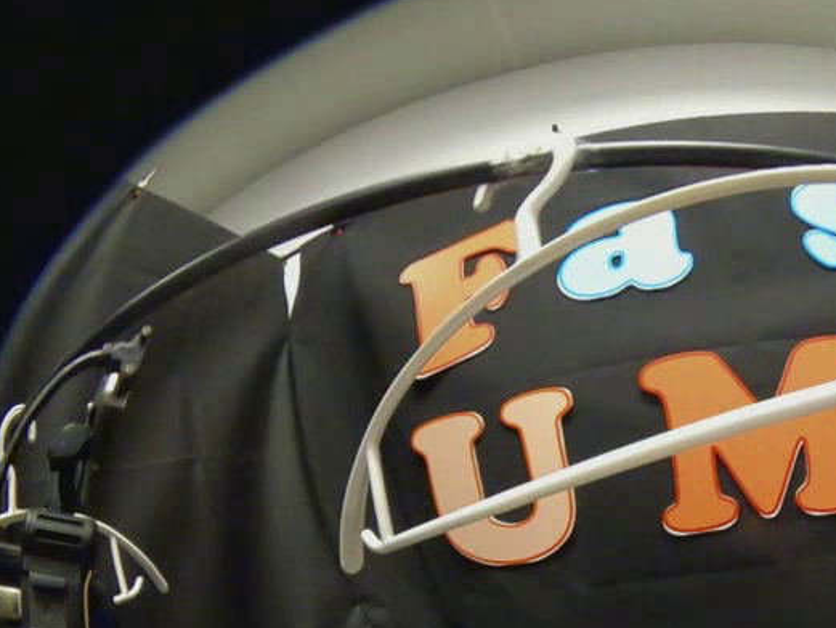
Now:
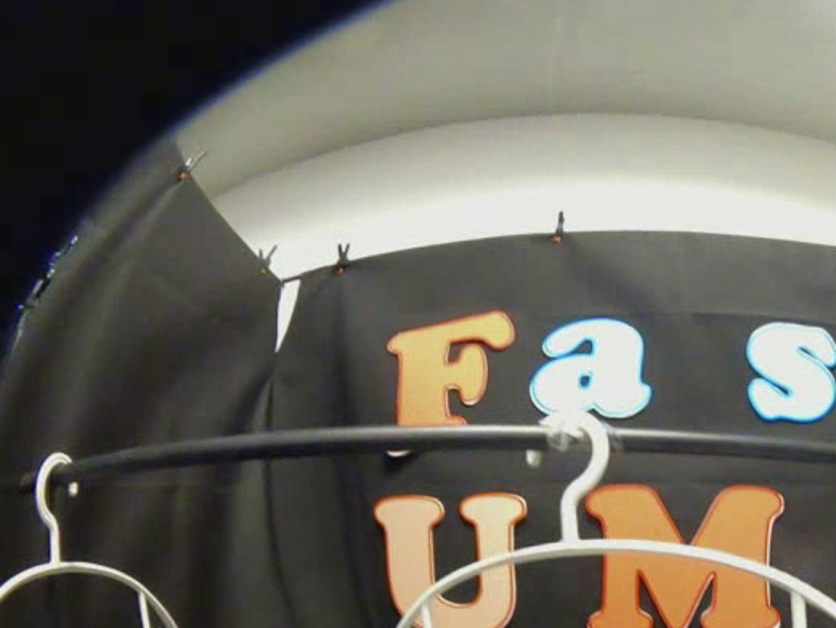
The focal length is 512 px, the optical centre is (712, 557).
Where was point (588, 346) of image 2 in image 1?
[613, 229]
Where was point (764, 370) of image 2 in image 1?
[816, 220]
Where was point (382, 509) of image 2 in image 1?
[419, 438]
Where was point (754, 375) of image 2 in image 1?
[806, 226]
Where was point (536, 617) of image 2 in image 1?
[602, 524]
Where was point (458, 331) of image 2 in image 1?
[470, 247]
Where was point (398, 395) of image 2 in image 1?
[417, 320]
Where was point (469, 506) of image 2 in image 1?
[509, 410]
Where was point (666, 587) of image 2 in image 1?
[749, 462]
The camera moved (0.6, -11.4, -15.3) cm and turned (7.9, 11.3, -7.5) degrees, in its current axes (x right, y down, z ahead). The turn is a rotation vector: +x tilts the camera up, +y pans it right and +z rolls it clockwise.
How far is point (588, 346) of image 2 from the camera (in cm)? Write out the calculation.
Same point in image 1: (613, 229)
Lens distortion: too large to triangulate
Depth by eye ≈ 95.0 cm
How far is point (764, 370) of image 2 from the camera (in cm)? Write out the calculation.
Same point in image 1: (816, 220)
Lens distortion: too large to triangulate
Depth by eye ≈ 98.5 cm
